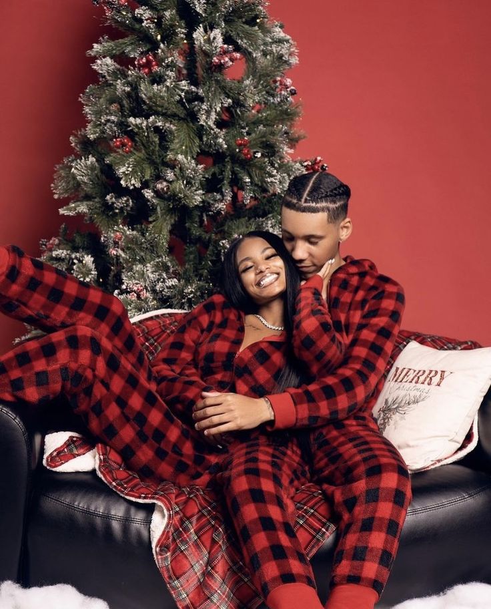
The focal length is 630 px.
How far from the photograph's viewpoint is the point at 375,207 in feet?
10.5

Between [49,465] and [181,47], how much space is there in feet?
5.19

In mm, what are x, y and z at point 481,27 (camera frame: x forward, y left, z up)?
(3107, -1167, 1364)

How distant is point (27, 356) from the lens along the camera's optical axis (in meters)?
1.47

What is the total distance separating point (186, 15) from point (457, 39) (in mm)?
1509

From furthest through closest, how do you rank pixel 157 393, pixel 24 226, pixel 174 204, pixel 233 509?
pixel 24 226, pixel 174 204, pixel 157 393, pixel 233 509

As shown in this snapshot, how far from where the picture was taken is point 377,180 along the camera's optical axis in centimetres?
320

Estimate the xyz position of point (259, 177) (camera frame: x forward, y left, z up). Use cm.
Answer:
(235, -5, 47)

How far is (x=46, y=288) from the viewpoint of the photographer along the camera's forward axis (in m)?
1.57

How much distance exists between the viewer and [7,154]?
9.75 ft

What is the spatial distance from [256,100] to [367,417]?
1.27m

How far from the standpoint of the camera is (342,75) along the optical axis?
3131 millimetres

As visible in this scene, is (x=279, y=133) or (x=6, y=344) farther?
(x=6, y=344)

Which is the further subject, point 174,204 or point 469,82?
point 469,82

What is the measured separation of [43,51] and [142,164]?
111 centimetres

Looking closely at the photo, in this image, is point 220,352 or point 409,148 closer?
point 220,352

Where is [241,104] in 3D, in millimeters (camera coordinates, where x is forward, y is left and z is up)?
(2350, 14, 745)

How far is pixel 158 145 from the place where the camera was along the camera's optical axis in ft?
7.66

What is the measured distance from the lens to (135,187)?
2453mm

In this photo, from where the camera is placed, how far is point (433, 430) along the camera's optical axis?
173cm

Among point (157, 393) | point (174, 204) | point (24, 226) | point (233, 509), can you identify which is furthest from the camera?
point (24, 226)

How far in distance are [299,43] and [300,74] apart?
5.9 inches

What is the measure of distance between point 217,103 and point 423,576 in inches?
65.4
